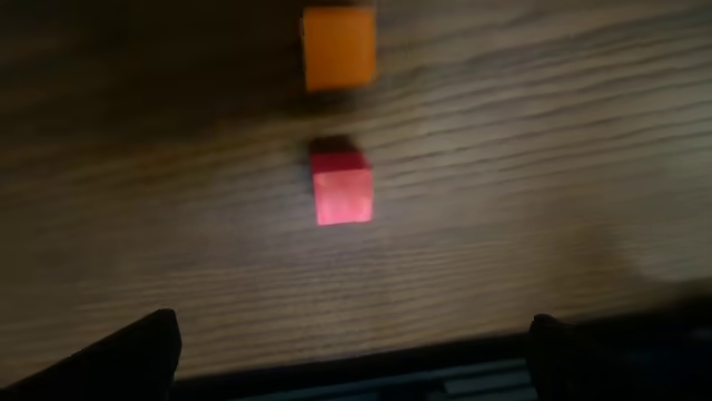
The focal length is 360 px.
How far do the fingertips need to slide left or right to match up with the pink cube at (342,192)? 0.7 cm to the left
gripper pushed 20 cm where it points... still short of the pink cube at (342,192)? Reply YES or NO. NO
Compute the up-down displacement of the pink cube at (342,192) from the gripper's pointing axis in the gripper frame. 1.0 cm up
